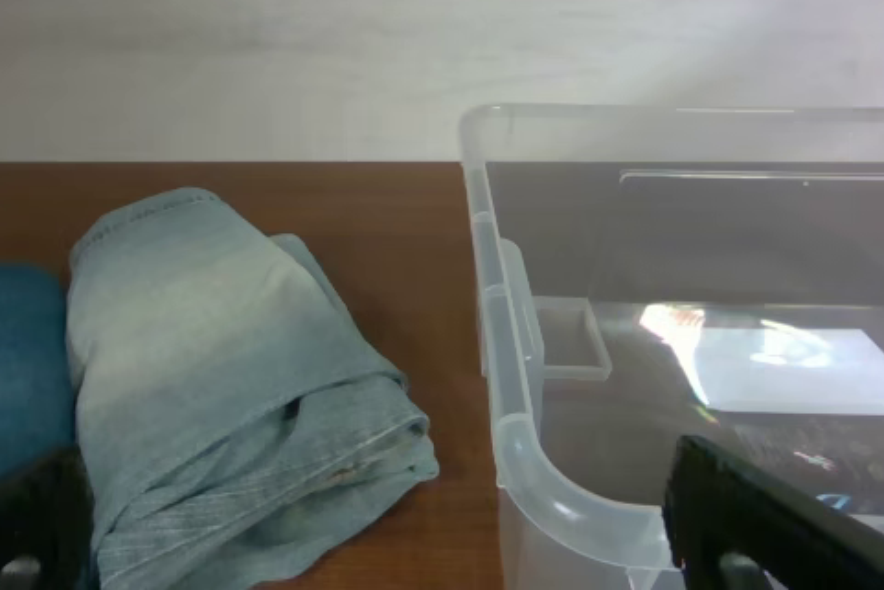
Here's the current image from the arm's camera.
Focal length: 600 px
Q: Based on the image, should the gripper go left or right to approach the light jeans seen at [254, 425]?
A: left
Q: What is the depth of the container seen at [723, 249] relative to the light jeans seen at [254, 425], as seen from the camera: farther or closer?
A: farther
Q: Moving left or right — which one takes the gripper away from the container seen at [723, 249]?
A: left
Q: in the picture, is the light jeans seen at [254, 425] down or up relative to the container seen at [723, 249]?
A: down
